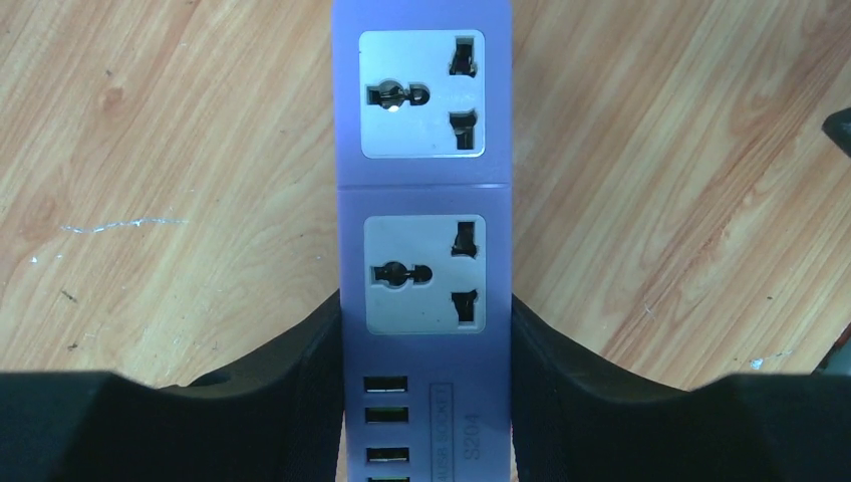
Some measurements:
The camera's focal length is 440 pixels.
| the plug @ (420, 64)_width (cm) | 3.3 |
